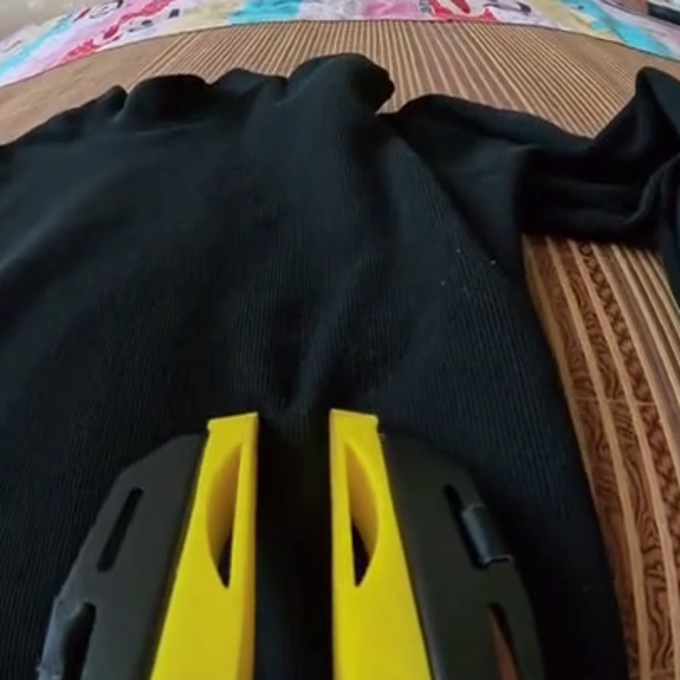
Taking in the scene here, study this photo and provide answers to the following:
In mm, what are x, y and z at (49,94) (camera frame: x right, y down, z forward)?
(-406, -382, 573)

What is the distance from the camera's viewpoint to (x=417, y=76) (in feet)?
1.491

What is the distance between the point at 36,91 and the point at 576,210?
0.778 metres

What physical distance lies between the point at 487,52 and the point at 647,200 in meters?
0.402

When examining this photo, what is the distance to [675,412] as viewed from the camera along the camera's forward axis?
168mm

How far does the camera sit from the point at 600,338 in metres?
0.197

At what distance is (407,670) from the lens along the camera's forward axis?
58mm

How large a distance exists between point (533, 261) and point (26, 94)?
0.795 m

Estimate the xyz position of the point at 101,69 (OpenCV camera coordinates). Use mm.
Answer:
(-344, -431, 614)

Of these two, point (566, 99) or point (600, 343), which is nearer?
point (600, 343)

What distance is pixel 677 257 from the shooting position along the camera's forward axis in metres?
0.214

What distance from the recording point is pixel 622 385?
179mm

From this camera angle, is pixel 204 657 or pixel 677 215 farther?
pixel 677 215

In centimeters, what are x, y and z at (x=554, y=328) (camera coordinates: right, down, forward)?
(9.6, -0.8, 20.2)

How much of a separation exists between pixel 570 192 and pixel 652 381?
12.1 cm

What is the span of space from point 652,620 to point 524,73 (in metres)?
0.530

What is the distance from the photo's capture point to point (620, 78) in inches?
19.41

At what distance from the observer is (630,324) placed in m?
0.201

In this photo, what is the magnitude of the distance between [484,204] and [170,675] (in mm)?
235

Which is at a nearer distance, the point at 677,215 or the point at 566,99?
the point at 677,215

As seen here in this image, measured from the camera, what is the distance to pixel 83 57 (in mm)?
709

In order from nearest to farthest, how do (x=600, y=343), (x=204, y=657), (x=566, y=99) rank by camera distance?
(x=204, y=657) → (x=600, y=343) → (x=566, y=99)

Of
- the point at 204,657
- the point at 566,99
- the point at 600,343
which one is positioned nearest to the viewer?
the point at 204,657
